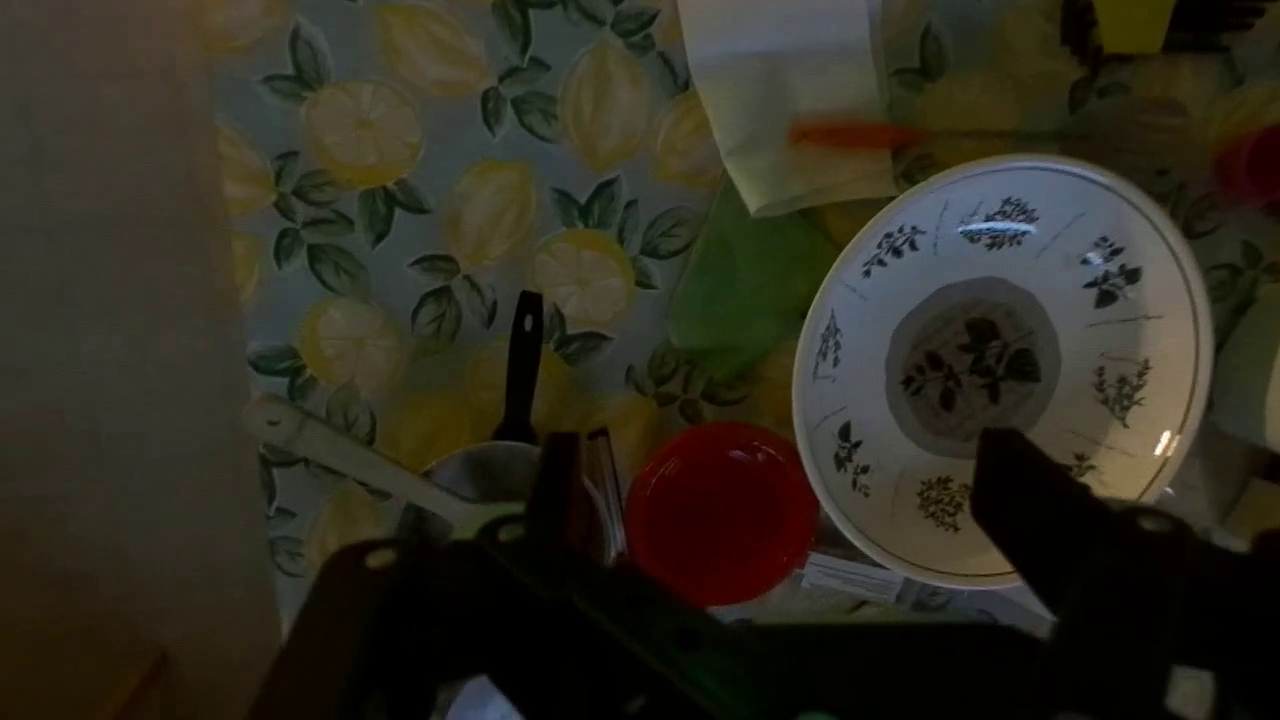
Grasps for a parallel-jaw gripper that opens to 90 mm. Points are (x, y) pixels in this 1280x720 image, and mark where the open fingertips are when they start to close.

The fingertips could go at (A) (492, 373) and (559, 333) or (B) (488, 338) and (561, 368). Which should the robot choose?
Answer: A

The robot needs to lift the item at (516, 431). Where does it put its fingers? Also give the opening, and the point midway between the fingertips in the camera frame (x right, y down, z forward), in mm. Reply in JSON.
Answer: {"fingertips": [[436, 423], [484, 479]], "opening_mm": 54, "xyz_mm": [-133, 64, 532]}

